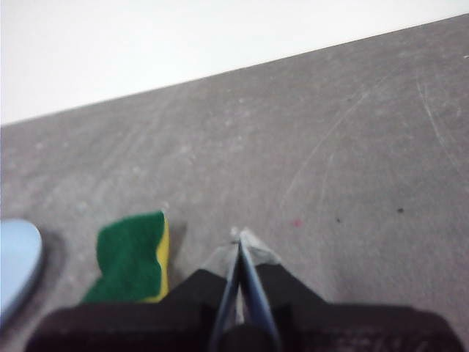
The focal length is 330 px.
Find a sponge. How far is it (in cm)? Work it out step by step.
Pixel: (133, 248)
Edge pixels: (97, 257), (168, 256)
Apparent size = sqrt((168 - 97)^2 + (257 - 256)^2) = 71 px
Physical size ≈ 6.5 cm
Depth = focal length * physical size / apparent size = 330 * 6.5 / 71 = 30.2 cm
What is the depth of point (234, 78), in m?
0.70
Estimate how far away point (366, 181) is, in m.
0.33
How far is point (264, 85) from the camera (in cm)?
62.3
